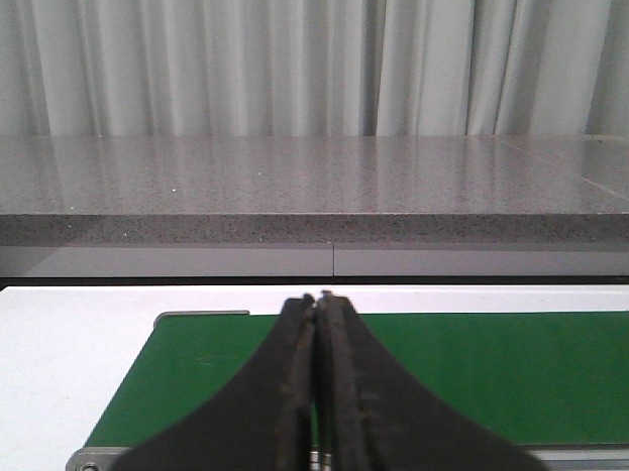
The spot at column 147, row 257 — depth? 64 cm
Please estimate how far the spot at column 604, row 362 lies from the spot at column 252, row 325. 26 cm
Depth comparison between the spot at column 412, row 404 and the spot at column 604, row 362: which is farther? the spot at column 604, row 362
